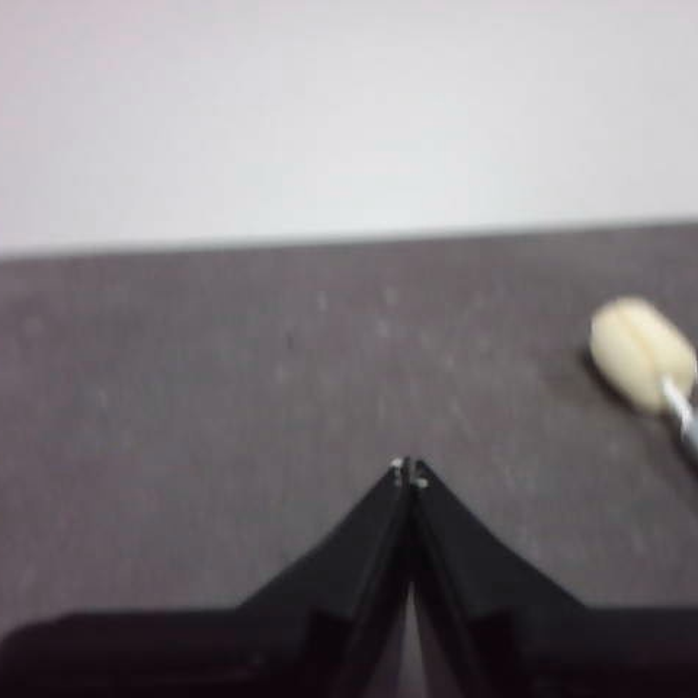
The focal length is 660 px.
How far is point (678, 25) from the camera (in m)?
0.711
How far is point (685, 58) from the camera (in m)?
0.728
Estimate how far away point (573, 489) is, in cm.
35.1
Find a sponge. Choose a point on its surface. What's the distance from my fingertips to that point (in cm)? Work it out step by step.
Where the fingertips would meet: at (408, 483), depth ≈ 13.3 cm
Sponge: at (639, 349), depth ≈ 42.0 cm
Ahead = object depth − fingertip depth = 42.0 − 13.3 = 28.7 cm
Right of the fingertips ≈ 14.6 cm
Down from the fingertips ≈ -2.7 cm
Total distance = √(ahead² + right² + down²) = √(28.7² + 14.6² + (-2.7)²) = 32.3 cm
